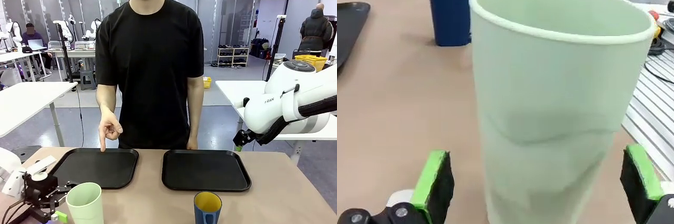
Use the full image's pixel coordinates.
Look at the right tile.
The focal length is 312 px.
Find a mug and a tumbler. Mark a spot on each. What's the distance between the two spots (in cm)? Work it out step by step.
Mug: pixel (452, 3), depth ~ 41.9 cm
Tumbler: pixel (559, 116), depth ~ 12.1 cm
Gap across the image ~ 16.7 cm
Depth gap = 41.9 - 12.1 = 29.8 cm
Total distance = sqrt(gap across the image**2 + depth gap**2) = sqrt(16.7**2 + 29.8**2) = 34.2 cm
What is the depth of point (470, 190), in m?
0.227
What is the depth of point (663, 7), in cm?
113.5
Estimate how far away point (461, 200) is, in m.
0.216
